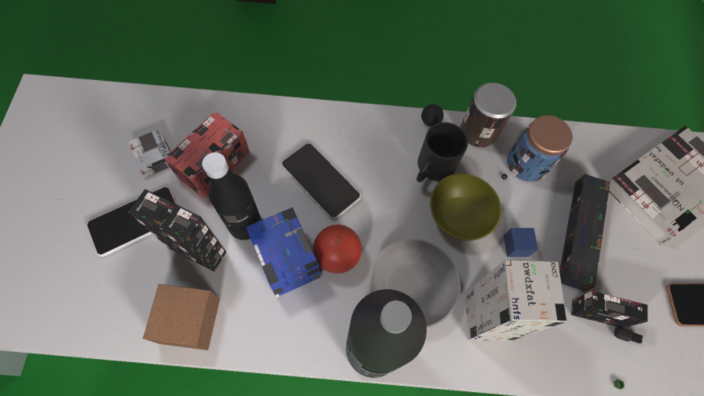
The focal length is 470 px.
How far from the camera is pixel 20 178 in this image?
0.848 metres

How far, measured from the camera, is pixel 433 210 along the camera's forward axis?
2.694 ft

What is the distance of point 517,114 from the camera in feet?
6.781

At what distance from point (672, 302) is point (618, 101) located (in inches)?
62.83

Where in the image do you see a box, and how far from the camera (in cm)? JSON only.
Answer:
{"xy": [515, 301], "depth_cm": 58.3}

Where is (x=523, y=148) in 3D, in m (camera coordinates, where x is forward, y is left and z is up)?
(0.813, -0.296, 0.085)

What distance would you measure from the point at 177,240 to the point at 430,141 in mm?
471

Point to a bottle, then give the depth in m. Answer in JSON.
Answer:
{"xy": [230, 196], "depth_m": 0.672}

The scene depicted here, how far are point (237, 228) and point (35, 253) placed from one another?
353 millimetres

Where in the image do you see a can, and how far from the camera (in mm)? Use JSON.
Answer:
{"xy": [488, 114], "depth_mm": 807}

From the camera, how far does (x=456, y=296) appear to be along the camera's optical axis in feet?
2.470

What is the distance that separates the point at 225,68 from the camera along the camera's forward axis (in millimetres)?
2113

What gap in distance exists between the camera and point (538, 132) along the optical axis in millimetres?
789

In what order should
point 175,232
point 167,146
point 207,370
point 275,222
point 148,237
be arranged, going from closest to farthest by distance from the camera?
point 175,232 < point 275,222 < point 148,237 < point 167,146 < point 207,370

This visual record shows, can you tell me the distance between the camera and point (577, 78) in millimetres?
2154

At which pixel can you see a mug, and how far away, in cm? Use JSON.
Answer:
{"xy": [443, 145], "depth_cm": 89.0}

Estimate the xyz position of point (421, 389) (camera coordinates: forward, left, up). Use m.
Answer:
(1.609, -0.237, -0.653)

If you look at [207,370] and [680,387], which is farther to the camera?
[207,370]

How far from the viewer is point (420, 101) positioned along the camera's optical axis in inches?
81.75

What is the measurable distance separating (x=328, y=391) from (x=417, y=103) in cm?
123.0

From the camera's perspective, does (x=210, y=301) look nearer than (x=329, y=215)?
Yes
